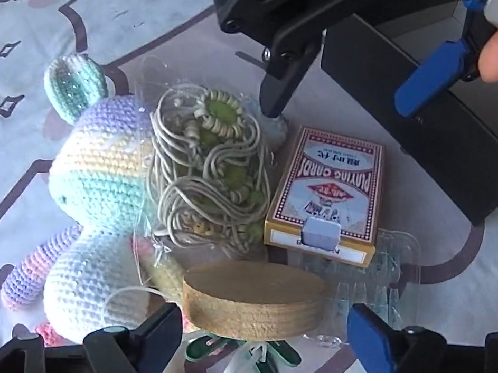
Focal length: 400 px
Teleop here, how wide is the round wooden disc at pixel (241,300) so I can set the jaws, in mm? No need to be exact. 55
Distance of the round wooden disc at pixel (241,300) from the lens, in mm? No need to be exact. 144
